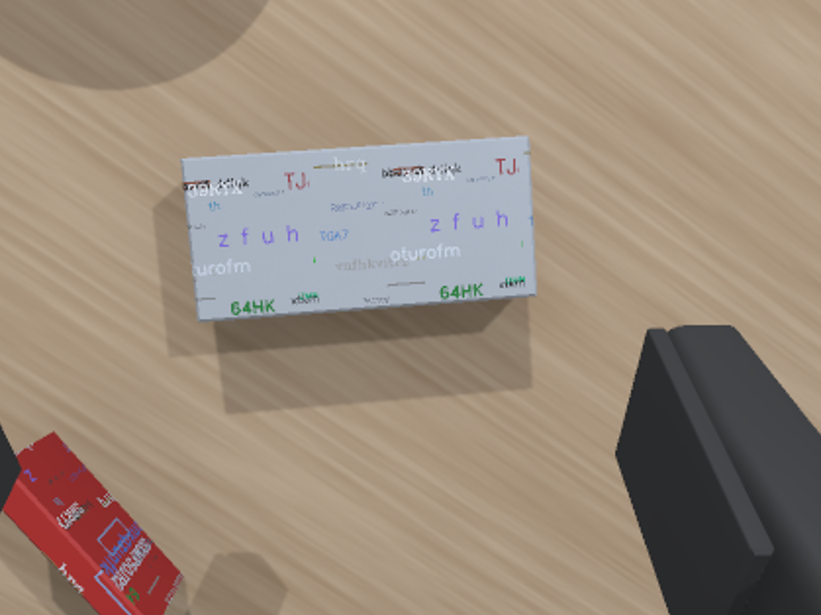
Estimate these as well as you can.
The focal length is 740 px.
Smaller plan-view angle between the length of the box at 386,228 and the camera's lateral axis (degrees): 4°
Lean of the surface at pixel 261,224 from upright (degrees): 90°
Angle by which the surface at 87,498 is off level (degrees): 90°
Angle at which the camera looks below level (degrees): 84°
